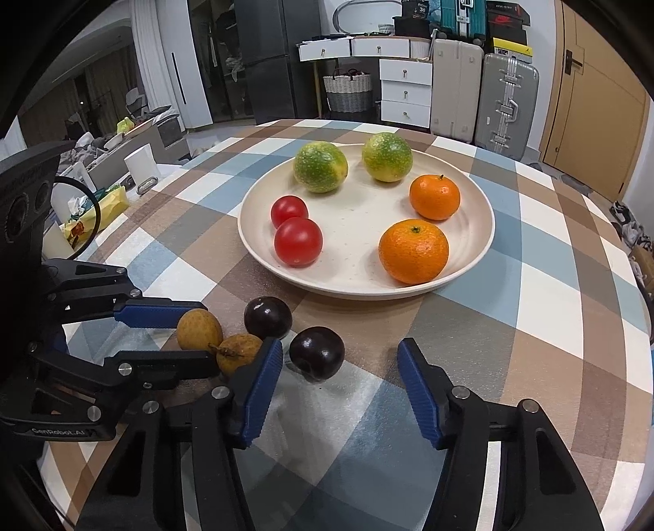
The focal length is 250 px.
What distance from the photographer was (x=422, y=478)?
8.6 centimetres

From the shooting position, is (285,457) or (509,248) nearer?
(285,457)

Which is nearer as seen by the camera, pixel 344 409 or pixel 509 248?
pixel 344 409

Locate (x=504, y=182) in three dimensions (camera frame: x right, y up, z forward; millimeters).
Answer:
(205, 124, 243)

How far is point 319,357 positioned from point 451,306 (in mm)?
88

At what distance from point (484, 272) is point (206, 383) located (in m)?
0.20

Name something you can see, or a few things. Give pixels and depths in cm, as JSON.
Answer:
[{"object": "torn longan", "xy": [237, 353], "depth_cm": 10.9}]

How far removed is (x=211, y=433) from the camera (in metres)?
0.05

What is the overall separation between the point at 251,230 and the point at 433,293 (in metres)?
0.14

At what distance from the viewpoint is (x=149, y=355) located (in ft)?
0.33

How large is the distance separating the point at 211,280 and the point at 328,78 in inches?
79.56

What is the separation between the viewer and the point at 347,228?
192 millimetres

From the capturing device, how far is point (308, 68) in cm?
159.1

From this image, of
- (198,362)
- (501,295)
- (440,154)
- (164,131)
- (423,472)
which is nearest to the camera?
(423,472)

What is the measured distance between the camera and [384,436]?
103 mm

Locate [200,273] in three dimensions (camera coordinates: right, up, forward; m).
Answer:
(-0.112, 0.007, 0.180)

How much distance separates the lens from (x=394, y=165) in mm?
203

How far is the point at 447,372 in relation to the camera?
0.392ft
